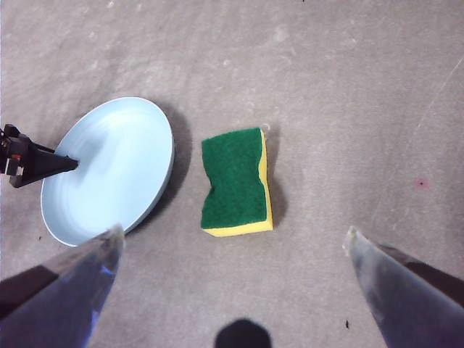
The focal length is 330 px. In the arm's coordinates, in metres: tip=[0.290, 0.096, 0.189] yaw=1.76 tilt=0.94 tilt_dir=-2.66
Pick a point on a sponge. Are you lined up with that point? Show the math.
Sponge: pixel (237, 202)
Going straight down, the gripper lands at: (310, 299)
Offset right in the picture ≈ -0.054 m
Offset up in the picture ≈ 0.082 m
Picture right, in the arm's axes = (cos(yaw), sin(yaw)) = (cos(1.76), sin(1.76)) = (-0.188, 0.982)
Picture up, in the arm's axes = (-sin(yaw), cos(yaw)) = (-0.982, -0.188)
Move = offset right · picture right + offset up · picture up = -0.054 · (-0.188, 0.982) + 0.082 · (-0.982, -0.188) = (-0.070, -0.068) m
Goal = tip + move = (0.290, 0.096) + (-0.070, -0.068) = (0.220, 0.028) m
Distance to move = √((-0.070)² + (-0.068)²) = 0.098 m
Lined up (within 0.02 m)? 0.098 ≥ 0.02, so no
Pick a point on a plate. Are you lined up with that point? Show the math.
Plate: pixel (121, 144)
Going straight down, the gripper lands at: (310, 299)
Offset right in the picture ≈ -0.226 m
Offset up in the picture ≈ 0.199 m
Picture right, in the arm's axes = (cos(yaw), sin(yaw)) = (cos(1.76), sin(1.76)) = (-0.188, 0.982)
Picture up, in the arm's axes = (-sin(yaw), cos(yaw)) = (-0.982, -0.188)
Move = offset right · picture right + offset up · picture up = -0.226 · (-0.188, 0.982) + 0.199 · (-0.982, -0.188) = (-0.153, -0.259) m
Goal = tip + move = (0.290, 0.096) + (-0.153, -0.259) = (0.137, -0.163) m
Distance to move = √((-0.153)² + (-0.259)²) = 0.301 m
Lined up (within 0.02 m)? 0.301 ≥ 0.02, so no
